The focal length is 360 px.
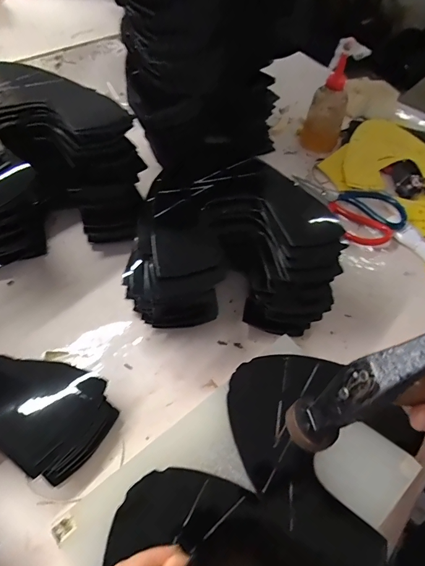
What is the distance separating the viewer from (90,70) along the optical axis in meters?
0.61

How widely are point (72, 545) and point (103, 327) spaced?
19.9 centimetres

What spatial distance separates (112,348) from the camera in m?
0.39

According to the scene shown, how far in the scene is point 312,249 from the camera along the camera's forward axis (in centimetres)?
35.5

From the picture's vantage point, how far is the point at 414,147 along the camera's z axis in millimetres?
600

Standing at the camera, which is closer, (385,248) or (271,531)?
(271,531)

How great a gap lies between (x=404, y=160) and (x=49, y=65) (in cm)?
60.7

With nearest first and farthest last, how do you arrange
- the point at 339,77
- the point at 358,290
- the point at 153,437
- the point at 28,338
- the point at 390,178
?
the point at 153,437
the point at 28,338
the point at 358,290
the point at 339,77
the point at 390,178

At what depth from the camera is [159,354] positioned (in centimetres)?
38.4

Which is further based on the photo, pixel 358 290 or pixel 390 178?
pixel 390 178

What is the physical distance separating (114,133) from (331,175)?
354 mm

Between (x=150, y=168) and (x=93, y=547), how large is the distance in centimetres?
48.6

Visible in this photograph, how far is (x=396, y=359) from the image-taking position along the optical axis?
0.621 ft

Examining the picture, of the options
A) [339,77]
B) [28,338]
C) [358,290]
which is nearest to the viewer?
[28,338]

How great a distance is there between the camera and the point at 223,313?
424 millimetres

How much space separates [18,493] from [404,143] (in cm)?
71.6

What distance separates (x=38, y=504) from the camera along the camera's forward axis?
30.1 centimetres

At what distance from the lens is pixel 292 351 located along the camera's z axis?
1.240 feet

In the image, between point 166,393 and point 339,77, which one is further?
point 339,77

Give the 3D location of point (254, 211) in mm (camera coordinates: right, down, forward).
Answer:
(44, -75, 377)

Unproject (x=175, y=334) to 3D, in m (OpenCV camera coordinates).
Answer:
(-0.042, 0.058, 0.403)

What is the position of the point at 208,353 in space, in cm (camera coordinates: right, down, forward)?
(-0.4, 7.8, 39.2)

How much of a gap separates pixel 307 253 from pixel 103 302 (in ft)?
0.81
